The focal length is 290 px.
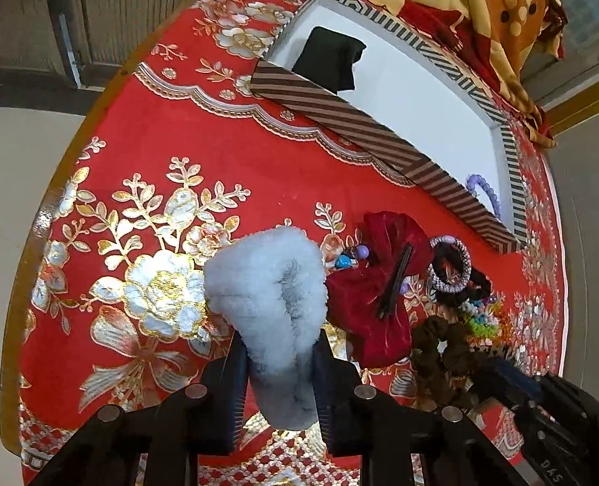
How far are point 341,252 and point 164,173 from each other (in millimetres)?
131

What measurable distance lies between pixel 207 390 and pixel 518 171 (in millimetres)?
425

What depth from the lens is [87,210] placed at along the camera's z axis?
13.8cm

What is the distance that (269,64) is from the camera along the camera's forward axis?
7.00 inches

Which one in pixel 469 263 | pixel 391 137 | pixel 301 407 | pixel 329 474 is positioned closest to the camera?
pixel 301 407

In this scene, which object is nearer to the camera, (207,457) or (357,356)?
(207,457)

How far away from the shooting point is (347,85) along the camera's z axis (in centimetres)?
20.4

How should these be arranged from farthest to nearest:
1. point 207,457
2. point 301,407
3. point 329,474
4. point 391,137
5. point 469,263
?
point 469,263 > point 391,137 > point 329,474 > point 207,457 > point 301,407

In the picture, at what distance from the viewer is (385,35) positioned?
1.003 feet

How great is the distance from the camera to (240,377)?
0.084 metres

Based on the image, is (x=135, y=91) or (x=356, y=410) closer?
(x=356, y=410)

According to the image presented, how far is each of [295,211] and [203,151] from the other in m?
0.075

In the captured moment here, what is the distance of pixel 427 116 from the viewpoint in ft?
0.956

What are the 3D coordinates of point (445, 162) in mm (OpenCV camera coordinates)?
(159, -90, 280)

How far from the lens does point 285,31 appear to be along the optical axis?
0.668 ft

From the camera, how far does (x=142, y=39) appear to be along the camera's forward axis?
74.3 cm

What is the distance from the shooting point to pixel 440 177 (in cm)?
22.6

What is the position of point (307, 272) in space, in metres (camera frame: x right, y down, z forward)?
(0.003, 0.011, 0.106)

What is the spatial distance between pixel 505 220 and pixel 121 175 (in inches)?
15.60

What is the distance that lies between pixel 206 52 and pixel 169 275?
19.2 centimetres

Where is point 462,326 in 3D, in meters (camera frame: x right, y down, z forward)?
(0.133, 0.064, 0.200)

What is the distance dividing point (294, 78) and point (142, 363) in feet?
0.693
